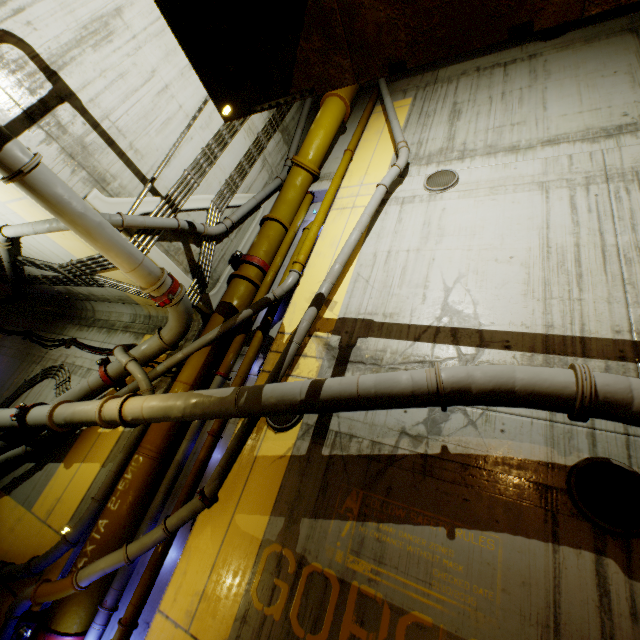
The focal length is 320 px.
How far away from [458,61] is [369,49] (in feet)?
35.5

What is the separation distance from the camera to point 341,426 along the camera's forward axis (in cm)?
543

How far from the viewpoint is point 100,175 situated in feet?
19.3

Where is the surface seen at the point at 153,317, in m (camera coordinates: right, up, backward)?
(-4.76, 0.07, -9.15)

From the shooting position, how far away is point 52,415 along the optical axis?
652 centimetres

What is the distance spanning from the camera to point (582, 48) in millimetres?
8852

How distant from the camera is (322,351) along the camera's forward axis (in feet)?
21.1

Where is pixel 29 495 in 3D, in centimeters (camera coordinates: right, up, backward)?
(-653, -395, -720)

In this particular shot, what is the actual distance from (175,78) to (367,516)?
937cm

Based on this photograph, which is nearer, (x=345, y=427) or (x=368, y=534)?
(x=368, y=534)

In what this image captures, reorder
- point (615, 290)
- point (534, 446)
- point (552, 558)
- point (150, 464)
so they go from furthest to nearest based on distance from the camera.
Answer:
point (150, 464) > point (615, 290) > point (534, 446) > point (552, 558)

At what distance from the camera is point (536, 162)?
23.4ft

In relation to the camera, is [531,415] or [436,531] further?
[531,415]

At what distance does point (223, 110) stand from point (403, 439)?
534 centimetres

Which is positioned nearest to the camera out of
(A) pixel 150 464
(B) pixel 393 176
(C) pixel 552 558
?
(C) pixel 552 558

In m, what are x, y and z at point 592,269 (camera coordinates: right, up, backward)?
(4.55, 0.84, -5.34)

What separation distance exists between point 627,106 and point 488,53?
5583mm

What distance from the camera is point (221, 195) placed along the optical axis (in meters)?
8.32

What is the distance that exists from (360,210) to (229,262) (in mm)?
3841

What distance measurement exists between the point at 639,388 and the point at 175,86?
375 inches

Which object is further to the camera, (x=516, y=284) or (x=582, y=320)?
(x=516, y=284)

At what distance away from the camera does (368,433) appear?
5.20 meters

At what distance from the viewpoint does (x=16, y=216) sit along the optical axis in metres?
6.82
